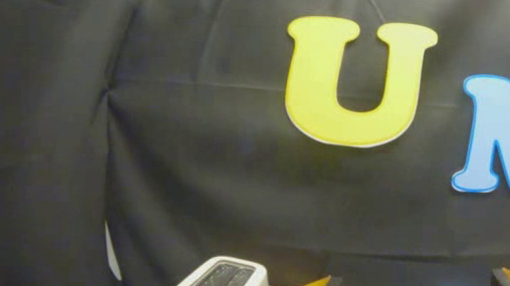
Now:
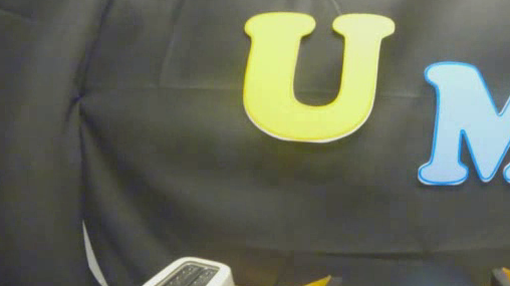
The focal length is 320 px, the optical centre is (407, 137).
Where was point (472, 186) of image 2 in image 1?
[501, 194]
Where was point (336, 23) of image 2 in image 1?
[381, 31]
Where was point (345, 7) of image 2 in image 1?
[389, 15]
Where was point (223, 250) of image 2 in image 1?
[255, 249]
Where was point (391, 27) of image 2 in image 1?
[433, 38]
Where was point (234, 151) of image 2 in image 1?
[270, 151]
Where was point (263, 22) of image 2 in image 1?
[307, 26]
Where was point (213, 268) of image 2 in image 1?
[248, 268]
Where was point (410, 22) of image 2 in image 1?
[451, 34]
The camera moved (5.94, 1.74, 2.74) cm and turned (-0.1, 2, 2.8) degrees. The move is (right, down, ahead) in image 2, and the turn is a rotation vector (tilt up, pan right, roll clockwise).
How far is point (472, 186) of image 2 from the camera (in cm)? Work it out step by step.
In image 1: (501, 194)
Lens distortion: too large to triangulate
Depth by eye ≈ 72.9 cm
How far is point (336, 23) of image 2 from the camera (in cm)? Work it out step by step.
In image 1: (381, 31)
Lens distortion: too large to triangulate
Depth by eye ≈ 66.8 cm
